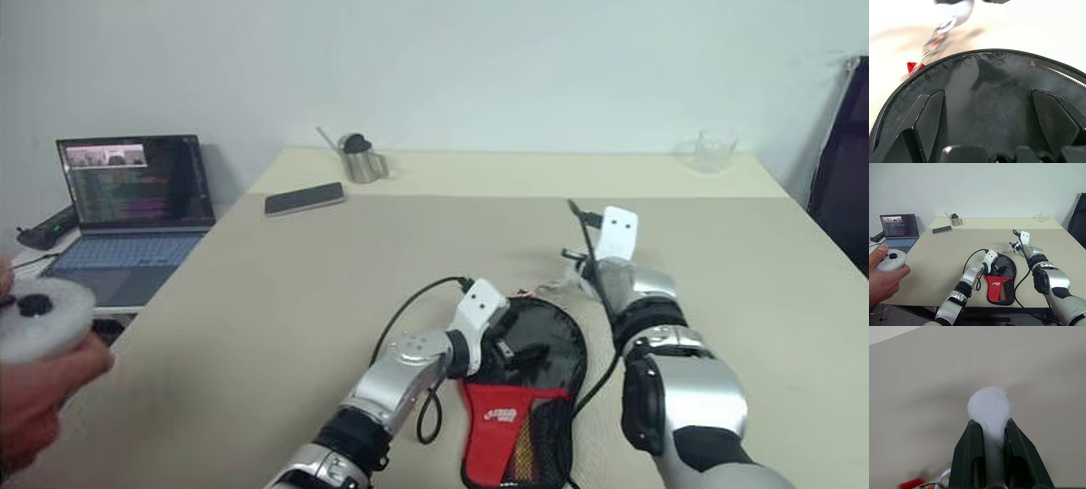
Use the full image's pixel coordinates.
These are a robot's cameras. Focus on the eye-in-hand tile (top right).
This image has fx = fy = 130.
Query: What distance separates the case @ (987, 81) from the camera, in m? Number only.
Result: 0.116
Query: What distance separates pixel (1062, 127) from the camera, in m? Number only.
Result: 0.067
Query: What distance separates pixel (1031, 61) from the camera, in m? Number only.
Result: 0.129
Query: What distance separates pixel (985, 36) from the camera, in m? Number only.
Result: 0.176
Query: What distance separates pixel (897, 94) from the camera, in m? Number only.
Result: 0.103
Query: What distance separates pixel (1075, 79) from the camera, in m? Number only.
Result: 0.113
